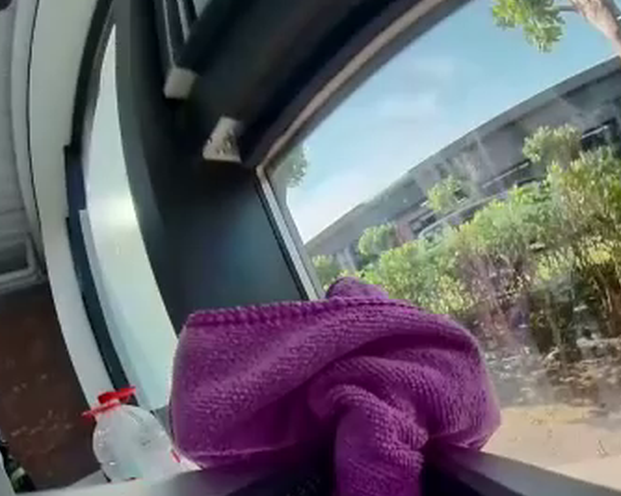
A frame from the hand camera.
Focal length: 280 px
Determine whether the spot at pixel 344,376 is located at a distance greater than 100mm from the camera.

no

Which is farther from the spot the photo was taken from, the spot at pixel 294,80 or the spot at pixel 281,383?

the spot at pixel 294,80

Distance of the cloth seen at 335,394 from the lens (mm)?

74mm

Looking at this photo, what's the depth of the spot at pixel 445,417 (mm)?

71mm

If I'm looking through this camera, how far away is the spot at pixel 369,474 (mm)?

64mm

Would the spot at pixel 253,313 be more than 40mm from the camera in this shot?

yes

